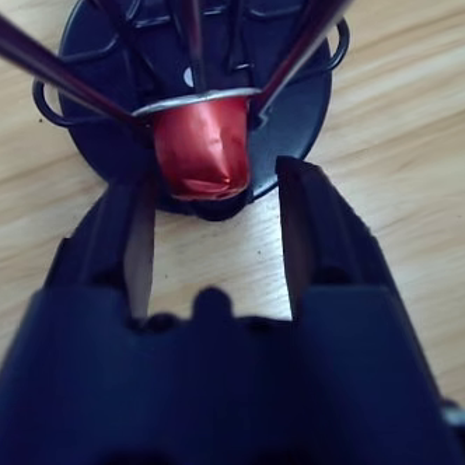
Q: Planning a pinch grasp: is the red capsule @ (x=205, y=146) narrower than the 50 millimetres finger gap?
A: Yes
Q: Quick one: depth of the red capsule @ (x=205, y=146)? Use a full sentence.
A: The distance from the camera to the red capsule @ (x=205, y=146) is 111 millimetres.
